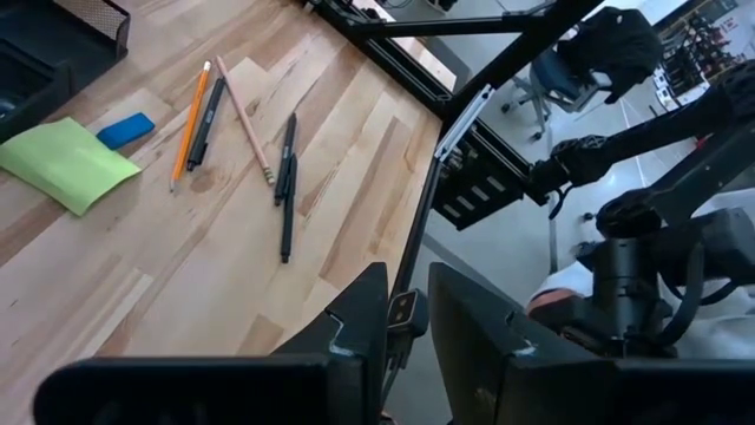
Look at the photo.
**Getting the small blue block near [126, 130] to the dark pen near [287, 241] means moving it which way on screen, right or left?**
Right

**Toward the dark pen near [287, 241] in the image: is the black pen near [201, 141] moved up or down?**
Down

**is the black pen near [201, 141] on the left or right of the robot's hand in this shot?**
Left

